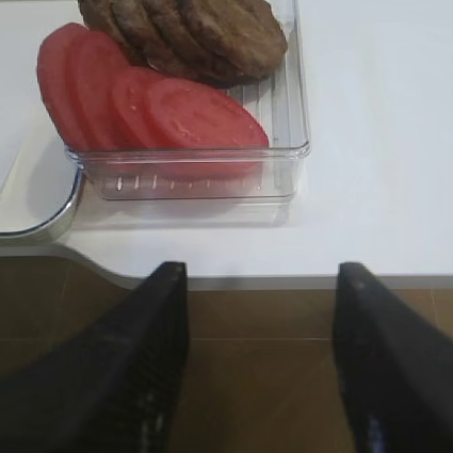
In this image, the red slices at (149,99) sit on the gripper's left.
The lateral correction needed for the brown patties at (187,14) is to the left.
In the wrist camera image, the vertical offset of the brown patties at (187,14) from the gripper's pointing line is 52 mm up.
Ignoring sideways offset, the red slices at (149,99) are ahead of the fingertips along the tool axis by 195 mm.
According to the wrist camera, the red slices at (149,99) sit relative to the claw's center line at 8 mm up.
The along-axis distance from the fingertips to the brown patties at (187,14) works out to 242 mm.
